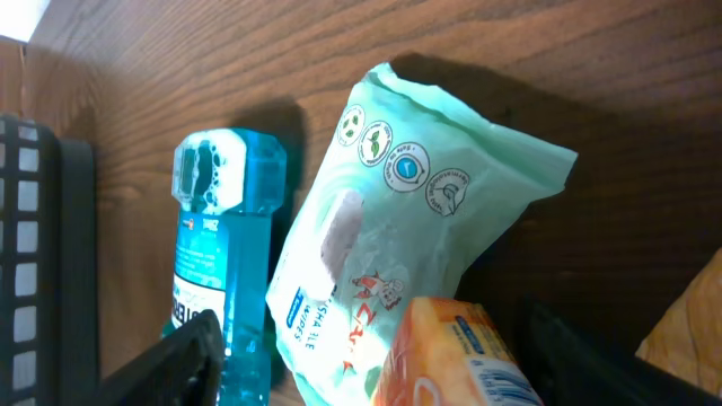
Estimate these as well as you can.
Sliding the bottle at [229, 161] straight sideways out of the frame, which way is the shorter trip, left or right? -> left
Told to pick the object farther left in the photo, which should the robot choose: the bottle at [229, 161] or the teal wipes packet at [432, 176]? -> the bottle
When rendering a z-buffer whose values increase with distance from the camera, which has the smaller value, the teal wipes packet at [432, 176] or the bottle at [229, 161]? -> the teal wipes packet
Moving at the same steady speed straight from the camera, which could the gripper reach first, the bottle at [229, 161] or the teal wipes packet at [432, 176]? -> the teal wipes packet
